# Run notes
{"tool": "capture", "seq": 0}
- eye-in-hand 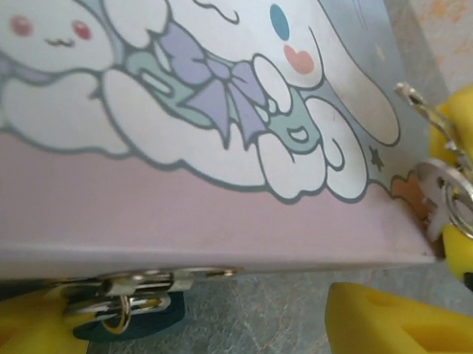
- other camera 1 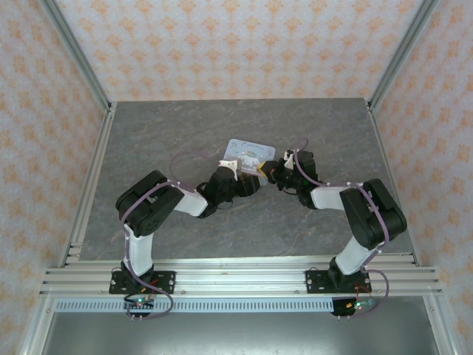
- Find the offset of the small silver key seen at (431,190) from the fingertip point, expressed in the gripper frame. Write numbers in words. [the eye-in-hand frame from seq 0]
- right: forty-four millimetres, up: thirty-four millimetres, back: four millimetres
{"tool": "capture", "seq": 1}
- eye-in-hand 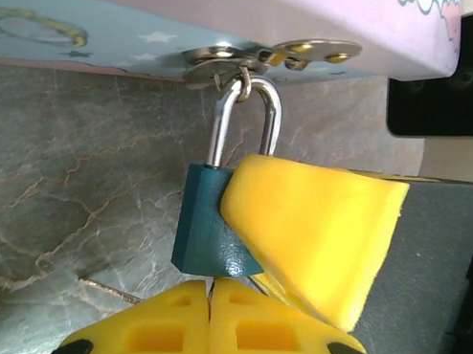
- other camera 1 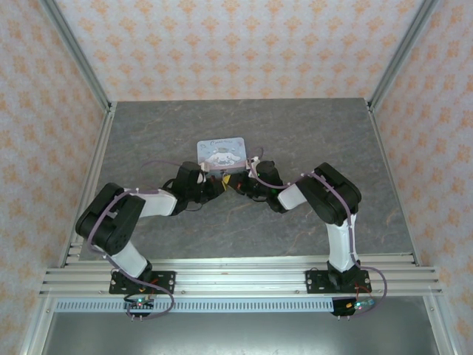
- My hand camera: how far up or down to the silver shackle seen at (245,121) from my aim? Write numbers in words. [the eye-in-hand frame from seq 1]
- up: seventeen millimetres
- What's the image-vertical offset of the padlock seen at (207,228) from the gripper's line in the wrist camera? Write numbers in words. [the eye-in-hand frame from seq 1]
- up: twenty-one millimetres
